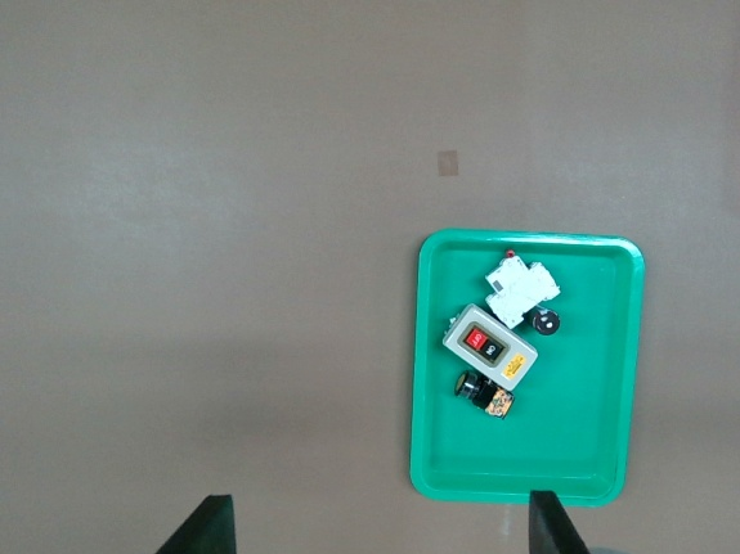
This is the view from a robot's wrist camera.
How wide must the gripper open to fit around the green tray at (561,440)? I'd estimate 26.5 centimeters.
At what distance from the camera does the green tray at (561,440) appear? Maybe 63.1 centimeters.
